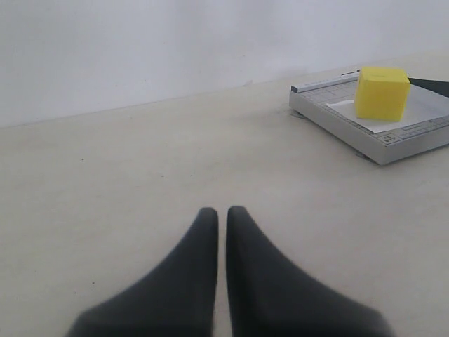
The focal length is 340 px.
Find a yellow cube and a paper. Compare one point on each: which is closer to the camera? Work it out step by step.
Yellow cube: pixel (384, 87), depth: about 48.1 cm
Paper: pixel (424, 105), depth: about 54.4 cm
Compare the depths: 48.1 < 54.4
Closer to the camera: yellow cube
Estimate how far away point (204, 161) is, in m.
0.488
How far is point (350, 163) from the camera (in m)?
0.478
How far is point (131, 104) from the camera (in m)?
0.670
